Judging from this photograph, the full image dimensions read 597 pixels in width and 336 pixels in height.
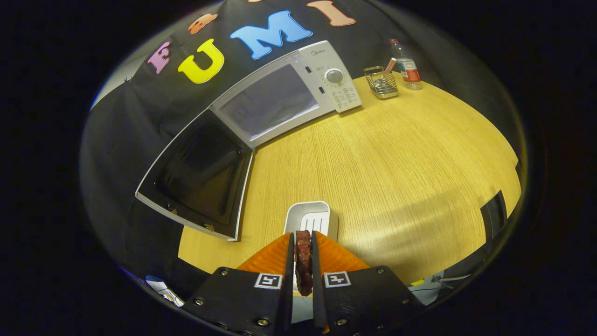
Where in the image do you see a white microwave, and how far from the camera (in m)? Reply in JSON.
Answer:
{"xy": [289, 93], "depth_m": 0.363}

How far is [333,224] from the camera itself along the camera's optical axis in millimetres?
203

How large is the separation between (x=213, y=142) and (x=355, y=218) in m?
0.383

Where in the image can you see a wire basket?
(381, 82)

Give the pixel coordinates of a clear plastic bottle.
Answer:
[406, 67]

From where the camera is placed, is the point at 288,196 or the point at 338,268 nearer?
the point at 338,268

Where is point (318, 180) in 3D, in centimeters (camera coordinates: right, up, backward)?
(3.2, -1.5, -29.6)

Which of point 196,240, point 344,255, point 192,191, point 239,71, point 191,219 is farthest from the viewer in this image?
point 239,71

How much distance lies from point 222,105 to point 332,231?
451 millimetres

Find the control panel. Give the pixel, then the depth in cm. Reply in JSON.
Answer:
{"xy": [336, 84], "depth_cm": 30.1}

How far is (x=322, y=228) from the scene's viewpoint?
0.229m

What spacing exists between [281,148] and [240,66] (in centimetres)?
62.1

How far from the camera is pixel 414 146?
225 millimetres

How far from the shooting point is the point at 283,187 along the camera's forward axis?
0.332 m

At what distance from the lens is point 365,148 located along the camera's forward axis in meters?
0.283

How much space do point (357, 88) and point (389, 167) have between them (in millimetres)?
417

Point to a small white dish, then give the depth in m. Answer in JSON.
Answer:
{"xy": [308, 215], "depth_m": 0.256}

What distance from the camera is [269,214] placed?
30.4cm

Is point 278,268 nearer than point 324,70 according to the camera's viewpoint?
Yes

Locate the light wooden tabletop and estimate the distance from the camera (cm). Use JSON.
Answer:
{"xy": [396, 163], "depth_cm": 22.9}

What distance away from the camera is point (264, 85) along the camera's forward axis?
0.327m

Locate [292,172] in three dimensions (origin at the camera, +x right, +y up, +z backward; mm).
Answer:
(-23, 4, -348)

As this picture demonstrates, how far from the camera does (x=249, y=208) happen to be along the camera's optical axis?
1.141 ft
